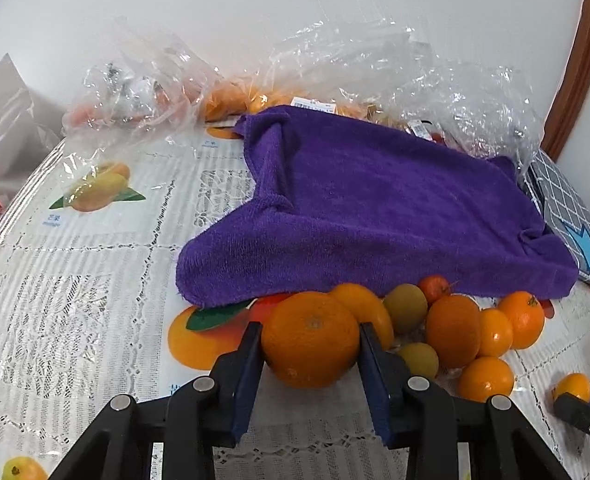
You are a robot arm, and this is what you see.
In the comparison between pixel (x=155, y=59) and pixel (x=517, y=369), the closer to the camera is pixel (x=517, y=369).
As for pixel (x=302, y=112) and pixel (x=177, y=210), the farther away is pixel (x=302, y=112).
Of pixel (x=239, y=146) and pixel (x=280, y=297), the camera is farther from pixel (x=239, y=146).
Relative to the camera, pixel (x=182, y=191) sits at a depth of 21.3 cm.
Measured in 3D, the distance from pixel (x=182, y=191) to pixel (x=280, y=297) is 12.2 cm.
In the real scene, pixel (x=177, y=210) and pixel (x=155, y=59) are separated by 19.5 cm, point to point.
